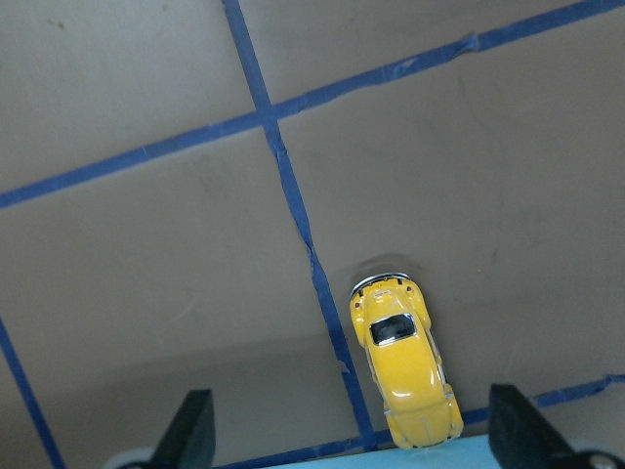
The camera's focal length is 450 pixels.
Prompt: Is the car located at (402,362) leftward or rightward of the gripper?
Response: right

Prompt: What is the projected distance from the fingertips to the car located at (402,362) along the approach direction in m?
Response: 0.107

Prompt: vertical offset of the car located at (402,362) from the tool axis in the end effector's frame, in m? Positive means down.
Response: 0.031

